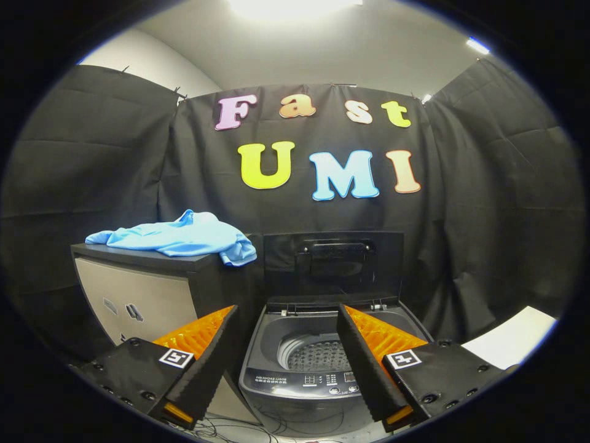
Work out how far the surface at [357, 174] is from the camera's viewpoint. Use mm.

Roughly 1042 mm

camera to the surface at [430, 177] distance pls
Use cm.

Roughly 98.9 cm

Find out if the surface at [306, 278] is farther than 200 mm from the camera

Yep

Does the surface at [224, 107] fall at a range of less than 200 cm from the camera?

Yep

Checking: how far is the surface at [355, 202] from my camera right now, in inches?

Roughly 40.6 in

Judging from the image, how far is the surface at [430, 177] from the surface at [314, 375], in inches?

Roughly 48.9 in

